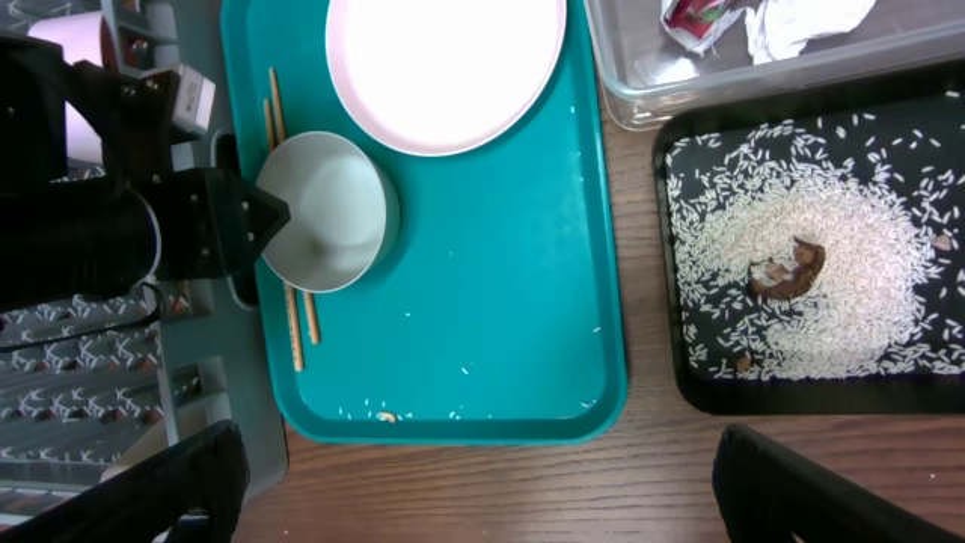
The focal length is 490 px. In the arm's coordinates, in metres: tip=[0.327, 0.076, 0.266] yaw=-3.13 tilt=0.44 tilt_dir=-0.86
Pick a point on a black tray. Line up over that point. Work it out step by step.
Black tray: pixel (912, 392)
Where the gripper would land: (588, 284)
Error right in the picture ≈ 0.194 m
Error up in the picture ≈ -0.056 m
Picture right, in the arm's axes = (cos(yaw), sin(yaw)) = (cos(-3.13), sin(-3.13)) = (-1.000, -0.012)
Picture up, in the arm's axes = (-sin(yaw), cos(yaw)) = (0.012, -1.000)
Move = error right × picture right + error up × picture up = 0.194 × (-1.000, -0.012) + (-0.056) × (0.012, -1.000) = (-0.195, 0.054) m
New position = tip + move = (0.327, 0.076) + (-0.195, 0.054) = (0.132, 0.130) m
Length of the move = √((-0.195)² + 0.054²) = 0.202 m
Lined up before moving (within 0.02 m)? 0.202 ≥ 0.02, so no
